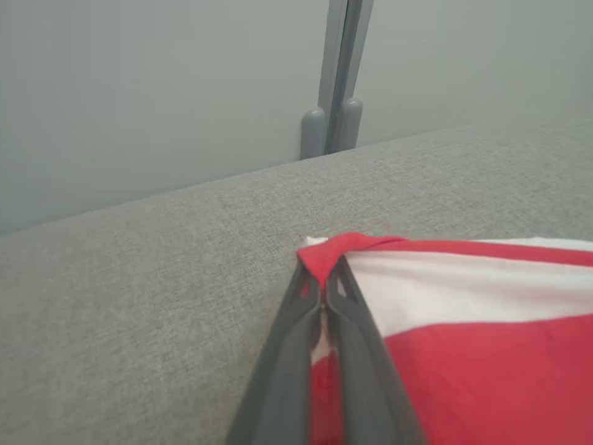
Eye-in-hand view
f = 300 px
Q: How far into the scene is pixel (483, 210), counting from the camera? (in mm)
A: Pixel (483, 210) sits about 173 mm away.
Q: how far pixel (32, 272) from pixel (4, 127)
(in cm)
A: roughly 29.0 cm
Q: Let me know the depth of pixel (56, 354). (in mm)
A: I'd say 105 mm.
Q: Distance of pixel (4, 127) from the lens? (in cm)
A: Pixel (4, 127) sits about 32.1 cm away.
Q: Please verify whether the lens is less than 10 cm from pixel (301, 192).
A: no
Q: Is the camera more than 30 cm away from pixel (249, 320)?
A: no
